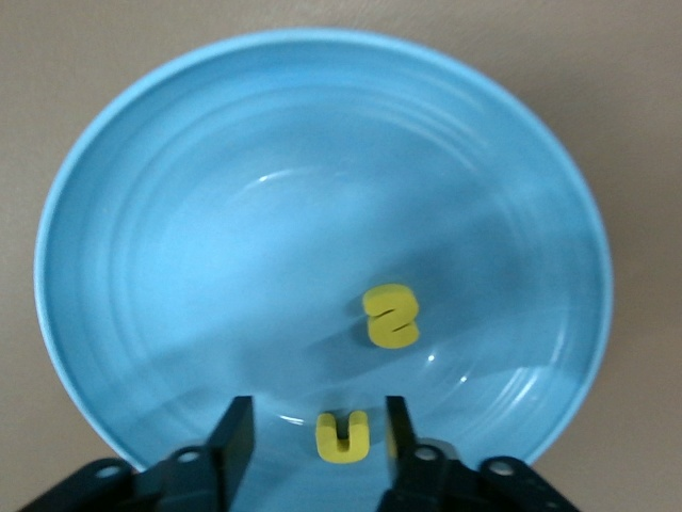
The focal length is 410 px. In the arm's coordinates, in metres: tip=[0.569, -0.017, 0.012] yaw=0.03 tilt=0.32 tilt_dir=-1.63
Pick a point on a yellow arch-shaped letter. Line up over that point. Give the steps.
Yellow arch-shaped letter: pixel (343, 436)
Going straight down, the gripper lands at: (320, 396)
Offset right in the image ≈ 0.009 m
Offset up in the image ≈ -0.022 m
Image right, in the arm's axes = (cos(yaw), sin(yaw)) = (cos(0.03), sin(0.03)) = (1.000, 0.030)
Image up, in the arm's axes = (-sin(yaw), cos(yaw)) = (-0.030, 1.000)
Move = offset right × image right + offset up × image up = 0.009 × (1.000, 0.030) + (-0.022) × (-0.030, 1.000) = (0.010, -0.022) m
New position = tip + move = (0.569, -0.017) + (0.010, -0.022) = (0.579, -0.039) m
Length of the move = √(0.010² + (-0.022)²) = 0.024 m
Lined up before the move (within 0.02 m)? 0.024 ≥ 0.02, so no
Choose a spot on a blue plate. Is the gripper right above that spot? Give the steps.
Blue plate: pixel (161, 213)
Going straight down, the gripper lands at: (320, 396)
Offset right in the image ≈ -0.054 m
Offset up in the image ≈ 0.081 m
Image right, in the arm's axes = (cos(yaw), sin(yaw)) = (cos(0.03), sin(0.03)) = (1.000, 0.030)
Image up, in the arm's axes = (-sin(yaw), cos(yaw)) = (-0.030, 1.000)
Move = offset right × image right + offset up × image up = -0.054 × (1.000, 0.030) + 0.081 × (-0.030, 1.000) = (-0.056, 0.079) m
New position = tip + move = (0.569, -0.017) + (-0.056, 0.079) = (0.513, 0.062) m
Length of the move = √((-0.056)² + 0.079²) = 0.097 m
Lined up (within 0.02 m)? 0.097 ≥ 0.02, so no
